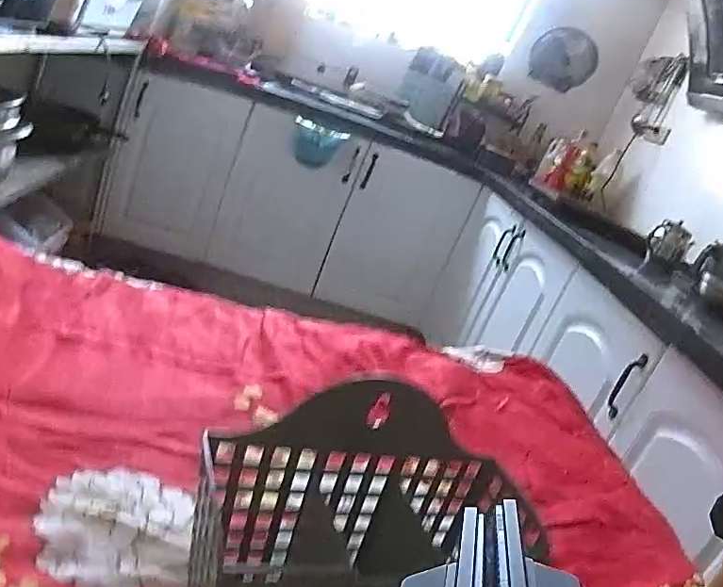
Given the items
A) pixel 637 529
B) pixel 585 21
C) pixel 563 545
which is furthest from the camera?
pixel 585 21

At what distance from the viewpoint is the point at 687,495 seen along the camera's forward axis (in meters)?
0.677

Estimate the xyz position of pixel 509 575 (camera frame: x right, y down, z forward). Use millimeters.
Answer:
(25, 49, 90)

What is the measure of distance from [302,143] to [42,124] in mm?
831

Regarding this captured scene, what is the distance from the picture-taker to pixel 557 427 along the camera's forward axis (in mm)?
646

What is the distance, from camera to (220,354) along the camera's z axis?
21.74 inches

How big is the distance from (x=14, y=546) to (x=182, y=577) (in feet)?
0.351

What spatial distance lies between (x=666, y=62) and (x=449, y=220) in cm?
118.4

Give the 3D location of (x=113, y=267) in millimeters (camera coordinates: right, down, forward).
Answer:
(-852, -116, 1869)

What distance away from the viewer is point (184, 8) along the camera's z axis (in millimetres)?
2081

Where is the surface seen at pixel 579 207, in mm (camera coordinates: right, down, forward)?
(583, -248, 1507)

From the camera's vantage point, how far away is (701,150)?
1701 mm

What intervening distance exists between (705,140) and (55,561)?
6.780 ft

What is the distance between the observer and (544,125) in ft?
7.684

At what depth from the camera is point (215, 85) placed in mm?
1787

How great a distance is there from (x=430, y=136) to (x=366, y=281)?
61.7 cm

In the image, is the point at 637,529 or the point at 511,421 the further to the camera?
the point at 511,421

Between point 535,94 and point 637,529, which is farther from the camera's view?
point 535,94

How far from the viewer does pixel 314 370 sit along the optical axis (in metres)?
0.579

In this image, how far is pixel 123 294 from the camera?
59.8 cm

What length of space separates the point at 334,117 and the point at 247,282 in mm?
649

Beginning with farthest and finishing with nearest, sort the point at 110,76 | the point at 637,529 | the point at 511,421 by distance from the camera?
the point at 110,76 → the point at 511,421 → the point at 637,529

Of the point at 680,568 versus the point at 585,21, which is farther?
the point at 585,21
